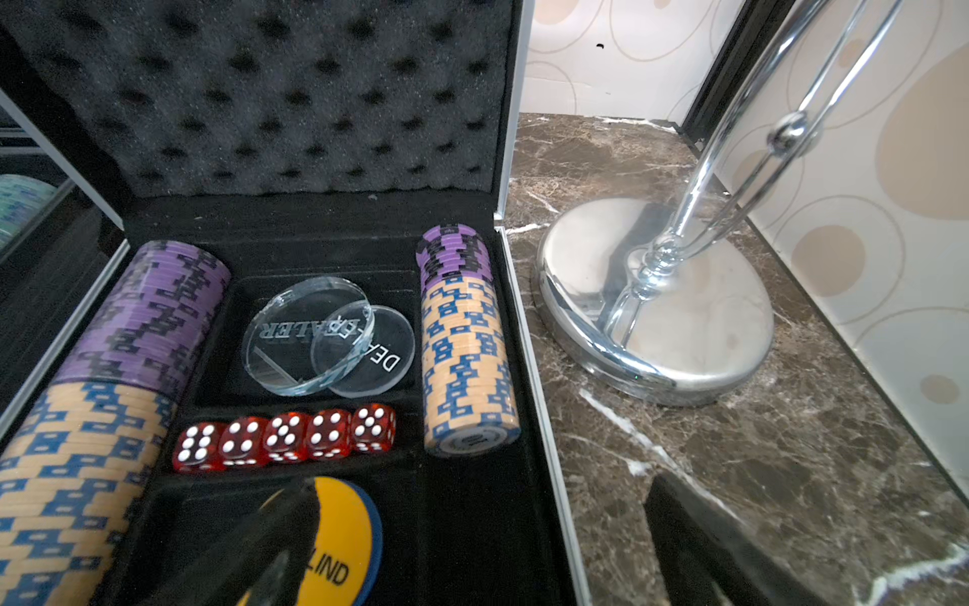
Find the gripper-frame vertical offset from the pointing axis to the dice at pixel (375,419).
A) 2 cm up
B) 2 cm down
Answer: B) 2 cm down
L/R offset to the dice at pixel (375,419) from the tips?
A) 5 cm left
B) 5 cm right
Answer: A) 5 cm left
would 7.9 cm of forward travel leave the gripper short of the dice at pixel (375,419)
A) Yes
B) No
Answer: B) No
